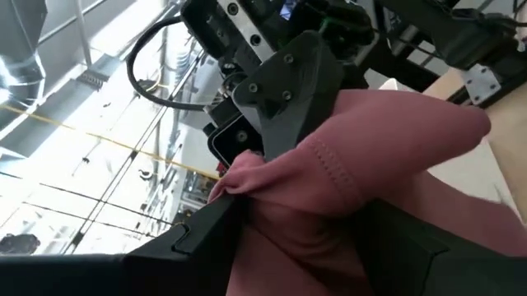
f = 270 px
Q: How much left-right adjustment before the fingers are lined up with the maroon cloth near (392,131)?
(1) 3.0 cm right
(2) 3.0 cm left
A: 1
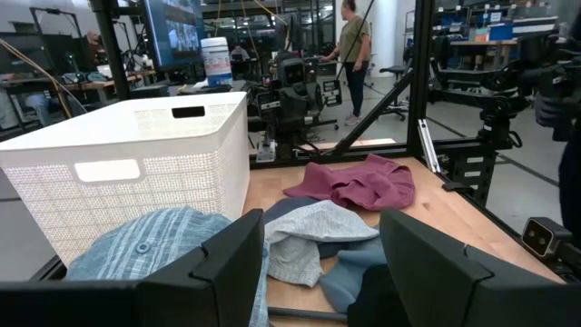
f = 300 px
Q: How much left-right adjustment before the fingers are lined up with the grey cloth near (321,222)?
(1) 3.4 cm right
(2) 3.4 cm left
A: 1
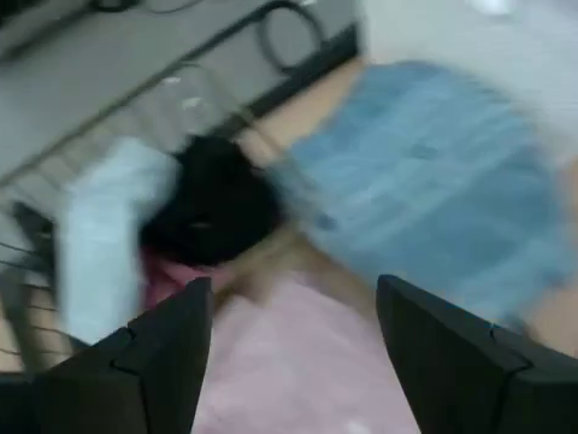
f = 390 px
Q: How much left-right adjustment before the fingers are lined up with the blue knit cloth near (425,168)?
(1) 12.2 cm right
(2) 12.2 cm left
A: 1
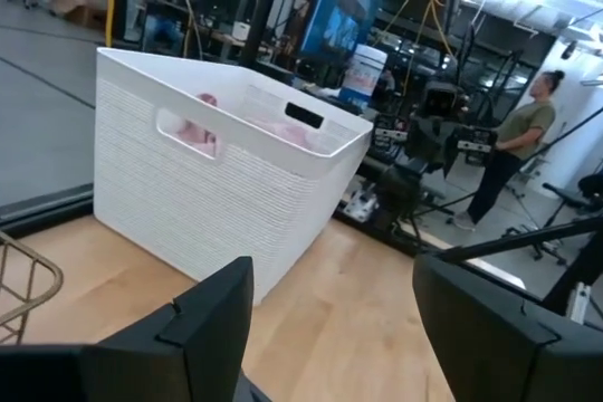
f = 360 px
Q: How much left-right adjustment before the fingers are lined up with the white basket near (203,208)?
(1) 11.5 cm right
(2) 11.5 cm left
A: 2
